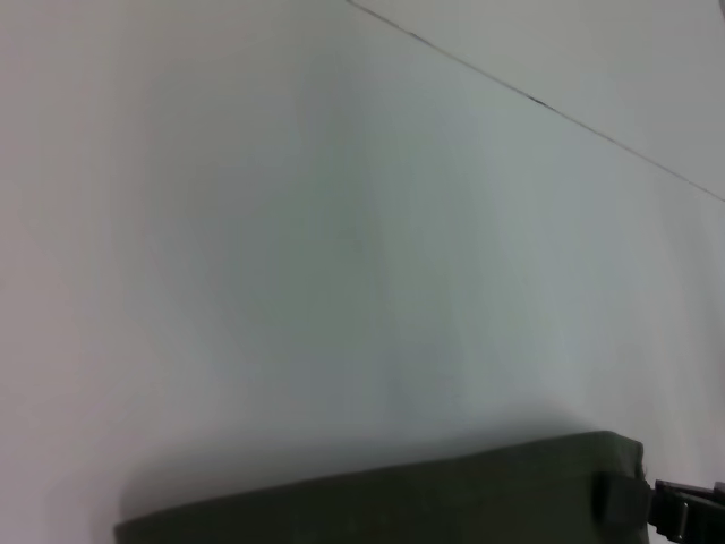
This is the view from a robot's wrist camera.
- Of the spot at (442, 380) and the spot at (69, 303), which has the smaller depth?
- the spot at (69, 303)
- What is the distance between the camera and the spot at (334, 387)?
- 255mm
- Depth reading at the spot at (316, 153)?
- 289mm
